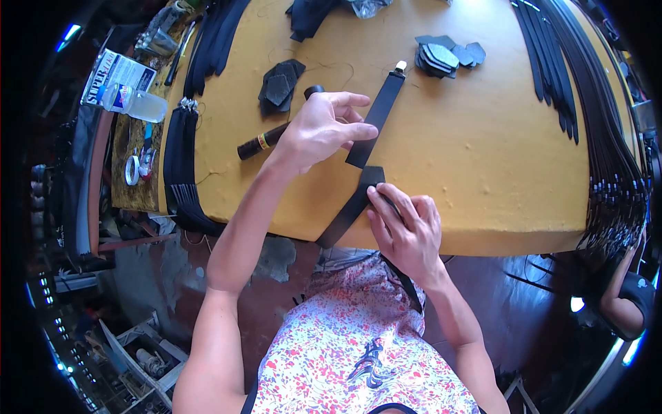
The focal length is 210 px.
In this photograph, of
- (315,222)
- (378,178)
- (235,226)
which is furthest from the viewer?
(315,222)

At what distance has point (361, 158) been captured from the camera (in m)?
0.262

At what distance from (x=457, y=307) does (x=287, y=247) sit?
40.06 inches

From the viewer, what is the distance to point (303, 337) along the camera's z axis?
0.879ft

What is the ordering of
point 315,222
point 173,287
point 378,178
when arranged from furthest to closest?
point 173,287, point 315,222, point 378,178

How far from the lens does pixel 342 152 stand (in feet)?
0.982

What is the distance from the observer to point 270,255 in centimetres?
118.9

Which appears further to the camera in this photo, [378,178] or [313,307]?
[313,307]

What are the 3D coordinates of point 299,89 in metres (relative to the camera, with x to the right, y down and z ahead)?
(-0.069, -0.186, 0.294)

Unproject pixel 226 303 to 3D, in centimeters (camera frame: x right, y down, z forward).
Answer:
(-16.7, 13.6, 24.8)

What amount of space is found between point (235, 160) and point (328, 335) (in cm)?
32.5

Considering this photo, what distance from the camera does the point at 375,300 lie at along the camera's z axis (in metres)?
0.408

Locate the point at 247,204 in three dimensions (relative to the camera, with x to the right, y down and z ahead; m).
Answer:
(-0.110, -0.004, 0.229)

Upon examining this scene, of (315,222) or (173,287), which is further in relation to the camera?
(173,287)

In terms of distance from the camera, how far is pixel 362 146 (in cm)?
25.9

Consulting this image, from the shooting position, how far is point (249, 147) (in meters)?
0.298

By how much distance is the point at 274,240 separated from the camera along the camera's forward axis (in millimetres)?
1174

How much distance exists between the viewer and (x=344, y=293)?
1.358ft

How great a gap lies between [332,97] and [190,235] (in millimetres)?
1514

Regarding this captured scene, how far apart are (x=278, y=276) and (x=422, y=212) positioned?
1.131 m

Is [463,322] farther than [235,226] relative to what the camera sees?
Yes

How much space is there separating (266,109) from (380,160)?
7.87 inches

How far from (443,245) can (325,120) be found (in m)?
0.250
